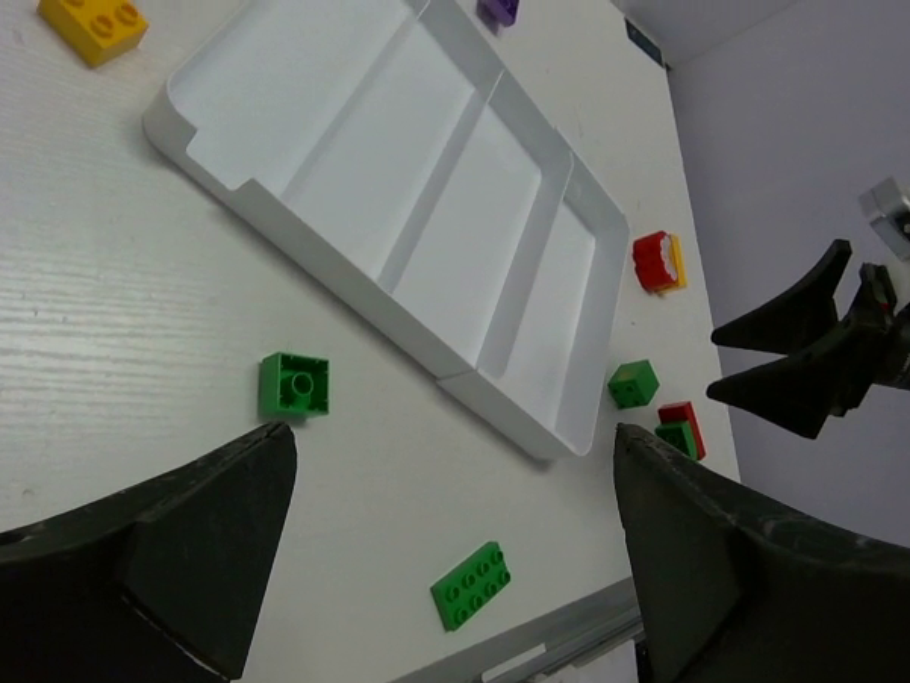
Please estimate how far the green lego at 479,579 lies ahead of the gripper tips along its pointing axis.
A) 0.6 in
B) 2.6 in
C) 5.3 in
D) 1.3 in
B)
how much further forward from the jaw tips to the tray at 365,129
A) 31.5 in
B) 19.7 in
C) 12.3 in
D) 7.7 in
C)
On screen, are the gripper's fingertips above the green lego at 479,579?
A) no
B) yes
B)
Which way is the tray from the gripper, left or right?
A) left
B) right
A)
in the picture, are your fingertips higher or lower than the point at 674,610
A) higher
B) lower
A)
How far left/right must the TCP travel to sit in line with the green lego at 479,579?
0.4 in to the right
